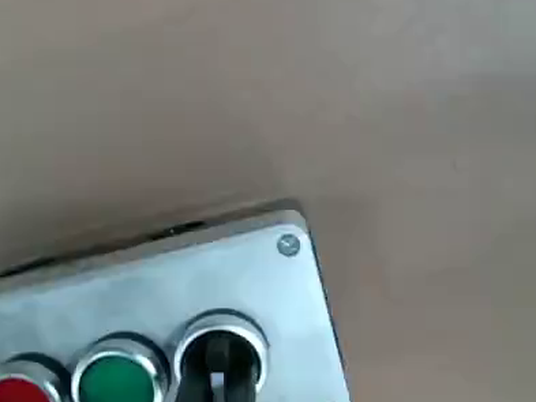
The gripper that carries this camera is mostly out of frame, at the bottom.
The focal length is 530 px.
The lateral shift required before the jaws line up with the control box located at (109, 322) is 3.6cm left.
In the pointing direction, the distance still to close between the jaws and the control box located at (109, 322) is 1.2cm.
